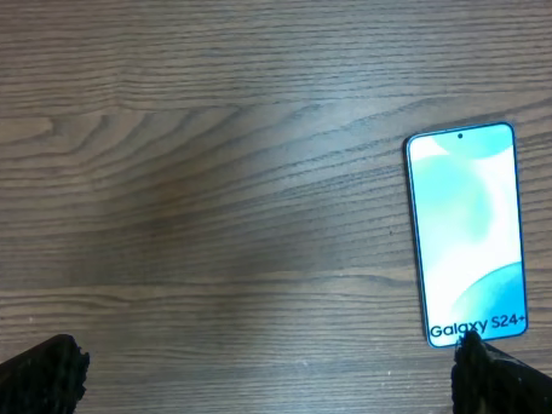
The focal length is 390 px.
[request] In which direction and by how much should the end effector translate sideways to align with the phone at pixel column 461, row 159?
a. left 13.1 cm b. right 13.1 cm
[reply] b
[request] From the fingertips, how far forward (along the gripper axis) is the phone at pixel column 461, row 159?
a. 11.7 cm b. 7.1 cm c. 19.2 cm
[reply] c
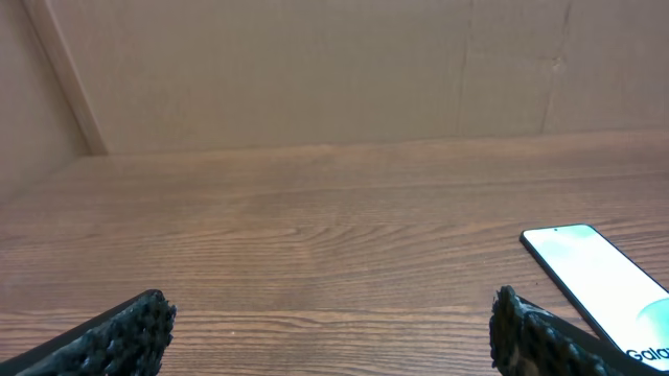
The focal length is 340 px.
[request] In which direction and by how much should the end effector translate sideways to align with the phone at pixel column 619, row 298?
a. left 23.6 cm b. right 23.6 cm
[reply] b
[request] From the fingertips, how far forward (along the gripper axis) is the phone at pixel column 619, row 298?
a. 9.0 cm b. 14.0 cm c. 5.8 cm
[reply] b
